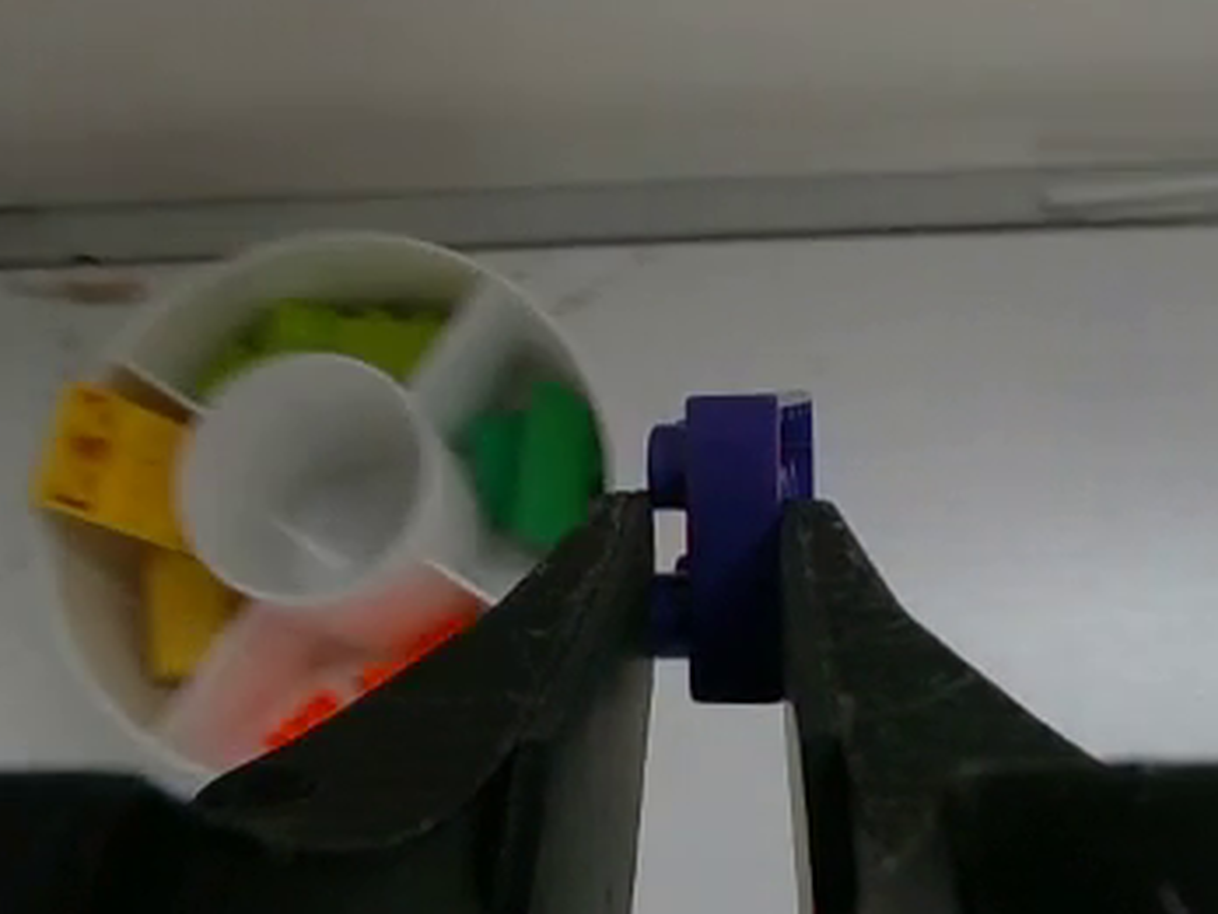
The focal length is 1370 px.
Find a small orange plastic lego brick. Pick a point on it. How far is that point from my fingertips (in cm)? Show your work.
Where the fingertips would meet: pixel (711, 523), depth ~ 14.9 cm
Small orange plastic lego brick: pixel (106, 467), depth ~ 34.3 cm
Forward = object depth - fingertip depth = 34.3 - 14.9 = 19.4 cm
Right of the fingertips ~ -16.0 cm
Down from the fingertips ~ 0.7 cm
Distance = sqrt(forward**2 + right**2 + down**2) = sqrt(19.4**2 + (-16.0)**2 + 0.7**2) = 25.2 cm
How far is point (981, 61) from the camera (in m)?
0.448
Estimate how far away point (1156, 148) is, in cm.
51.7
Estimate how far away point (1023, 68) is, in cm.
45.6
